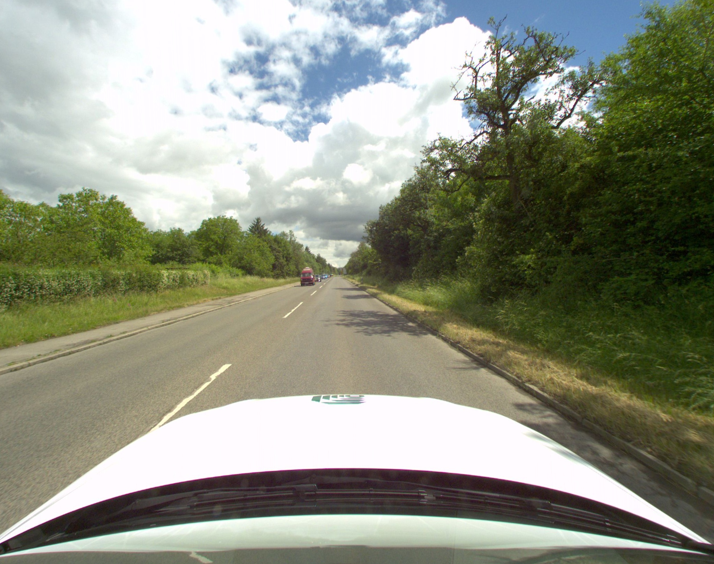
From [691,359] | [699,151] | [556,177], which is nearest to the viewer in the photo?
[691,359]

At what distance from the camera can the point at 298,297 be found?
67.7 feet

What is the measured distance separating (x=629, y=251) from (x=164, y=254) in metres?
51.2

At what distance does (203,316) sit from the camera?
512 inches

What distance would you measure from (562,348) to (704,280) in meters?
3.33

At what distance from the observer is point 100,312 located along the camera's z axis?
13.2 meters

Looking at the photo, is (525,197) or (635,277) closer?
(635,277)

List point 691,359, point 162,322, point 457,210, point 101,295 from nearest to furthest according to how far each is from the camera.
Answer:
point 691,359, point 162,322, point 101,295, point 457,210

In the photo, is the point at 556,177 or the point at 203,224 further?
the point at 203,224

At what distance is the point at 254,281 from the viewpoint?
4440 cm

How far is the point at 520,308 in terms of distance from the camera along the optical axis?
8319mm

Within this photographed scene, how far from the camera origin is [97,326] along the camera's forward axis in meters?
10.3

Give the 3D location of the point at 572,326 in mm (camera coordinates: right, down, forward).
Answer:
(4163, 851, 6683)

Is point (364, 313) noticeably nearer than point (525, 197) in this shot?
No

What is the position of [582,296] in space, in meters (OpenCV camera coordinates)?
(5.56, 0.34, 8.51)

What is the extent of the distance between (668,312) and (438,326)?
4.14 metres

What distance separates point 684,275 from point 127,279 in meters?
22.4

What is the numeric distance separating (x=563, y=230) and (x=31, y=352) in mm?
14035

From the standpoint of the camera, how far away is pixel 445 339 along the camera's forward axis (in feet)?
24.6

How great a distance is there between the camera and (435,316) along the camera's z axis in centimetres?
1044

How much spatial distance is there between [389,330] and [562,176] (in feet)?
21.9

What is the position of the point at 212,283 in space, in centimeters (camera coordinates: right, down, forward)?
(-1541, 19, 3325)

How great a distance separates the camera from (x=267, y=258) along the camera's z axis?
184 feet
